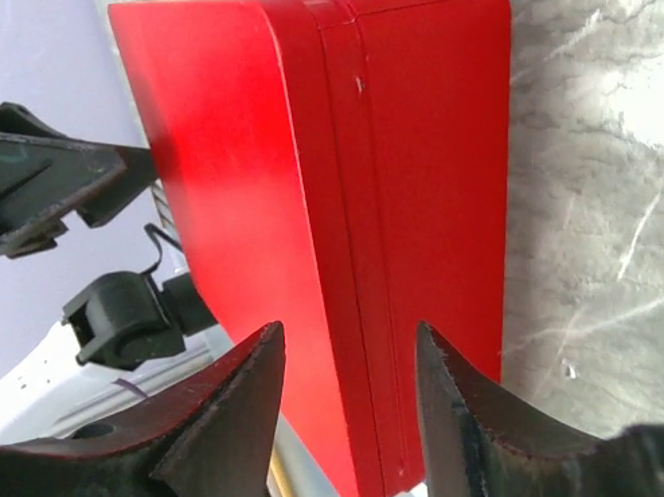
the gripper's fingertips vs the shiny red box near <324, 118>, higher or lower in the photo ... lower
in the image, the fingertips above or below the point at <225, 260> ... below
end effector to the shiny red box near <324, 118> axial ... 1.5in
